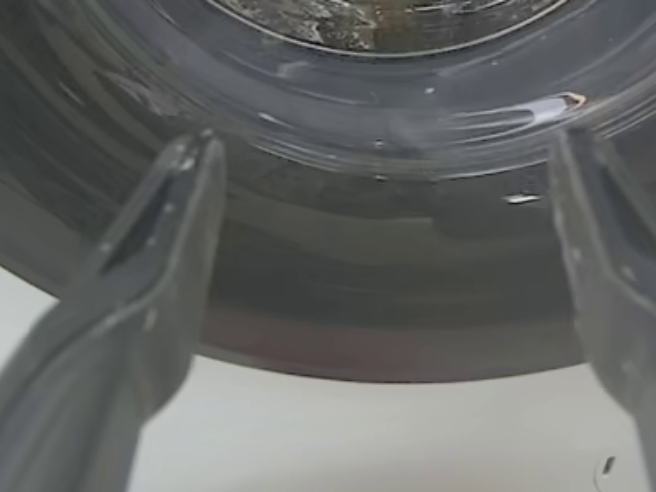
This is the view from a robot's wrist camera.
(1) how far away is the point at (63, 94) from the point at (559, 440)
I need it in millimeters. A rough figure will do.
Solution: 353mm
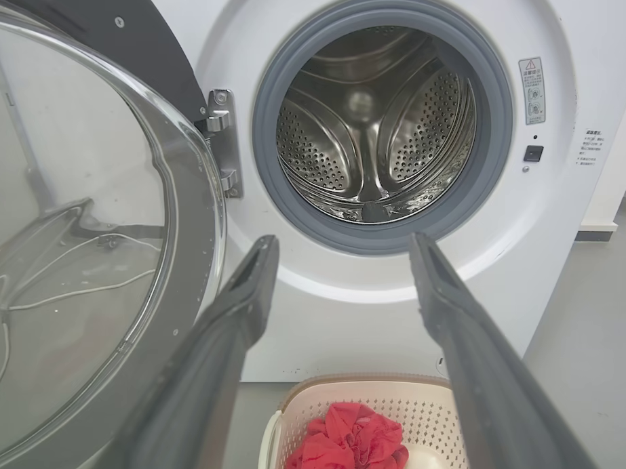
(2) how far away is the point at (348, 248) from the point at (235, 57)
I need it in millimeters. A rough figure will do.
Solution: 298mm
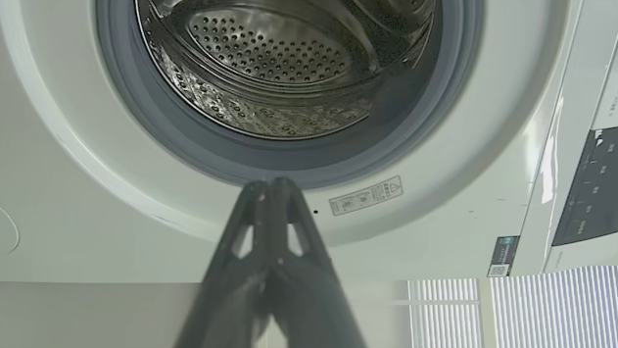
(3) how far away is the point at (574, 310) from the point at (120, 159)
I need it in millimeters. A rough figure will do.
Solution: 1829mm
